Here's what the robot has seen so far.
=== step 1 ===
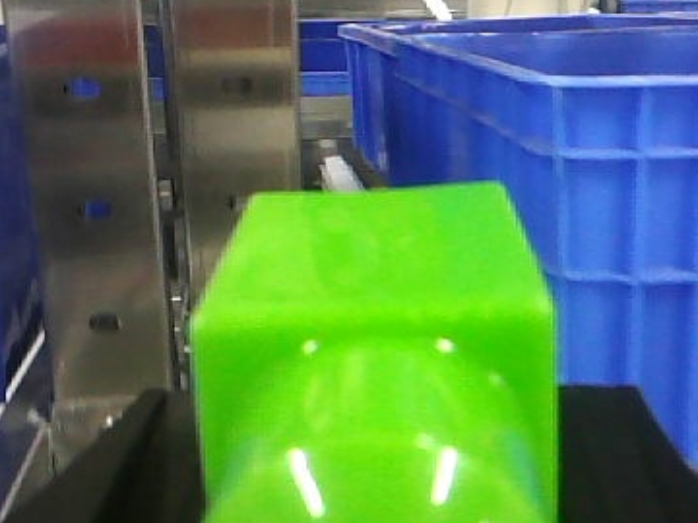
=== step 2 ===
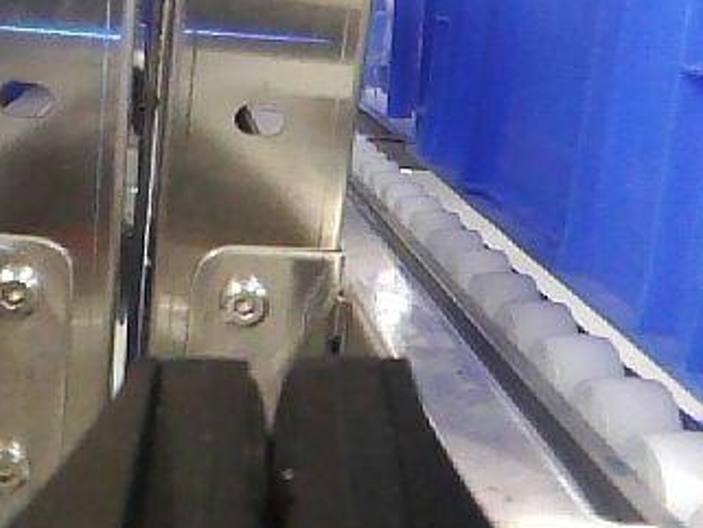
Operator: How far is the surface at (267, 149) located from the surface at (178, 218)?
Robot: 31 mm.
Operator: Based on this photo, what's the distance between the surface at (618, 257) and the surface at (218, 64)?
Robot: 165 mm.
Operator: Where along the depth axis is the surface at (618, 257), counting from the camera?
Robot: 347 mm.
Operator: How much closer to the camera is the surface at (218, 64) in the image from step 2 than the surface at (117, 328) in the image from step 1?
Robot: 178 mm.
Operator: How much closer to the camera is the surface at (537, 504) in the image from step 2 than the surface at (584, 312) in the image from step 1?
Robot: 145 mm.
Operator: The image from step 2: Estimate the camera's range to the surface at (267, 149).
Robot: 270 mm.
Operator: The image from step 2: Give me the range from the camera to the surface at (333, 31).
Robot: 257 mm.
